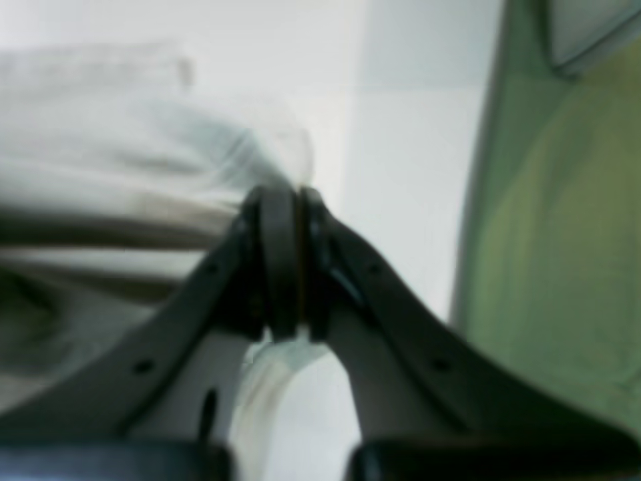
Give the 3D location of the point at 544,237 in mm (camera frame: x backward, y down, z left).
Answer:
(-278, -2, -163)

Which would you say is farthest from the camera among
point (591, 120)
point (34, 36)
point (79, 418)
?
point (591, 120)

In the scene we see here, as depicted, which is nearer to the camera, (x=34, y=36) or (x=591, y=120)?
(x=34, y=36)

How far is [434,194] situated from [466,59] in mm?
120

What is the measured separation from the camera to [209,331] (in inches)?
2.70

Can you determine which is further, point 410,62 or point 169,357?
point 410,62

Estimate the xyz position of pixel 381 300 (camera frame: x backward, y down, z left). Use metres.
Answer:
(-0.074, 0.012, -0.012)

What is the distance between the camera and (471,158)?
0.27 meters

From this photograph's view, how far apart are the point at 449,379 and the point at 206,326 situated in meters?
0.04

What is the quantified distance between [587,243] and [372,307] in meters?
0.29

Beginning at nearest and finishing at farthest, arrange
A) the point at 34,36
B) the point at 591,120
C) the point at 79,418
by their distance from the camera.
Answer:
1. the point at 79,418
2. the point at 34,36
3. the point at 591,120

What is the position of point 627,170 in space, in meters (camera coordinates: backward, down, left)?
(-0.309, -0.056, -0.247)

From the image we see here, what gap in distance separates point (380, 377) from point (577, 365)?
267 mm

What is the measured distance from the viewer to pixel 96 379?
5.3cm

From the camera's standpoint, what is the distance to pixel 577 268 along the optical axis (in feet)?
0.93

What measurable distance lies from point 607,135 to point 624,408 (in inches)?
8.23

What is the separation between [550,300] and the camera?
0.27 metres

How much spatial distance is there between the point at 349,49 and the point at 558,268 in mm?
220

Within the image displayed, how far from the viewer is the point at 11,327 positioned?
0.16 meters

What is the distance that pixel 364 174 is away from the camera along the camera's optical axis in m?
0.25

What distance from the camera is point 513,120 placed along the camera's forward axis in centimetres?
29.1

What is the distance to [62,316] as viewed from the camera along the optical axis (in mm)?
164
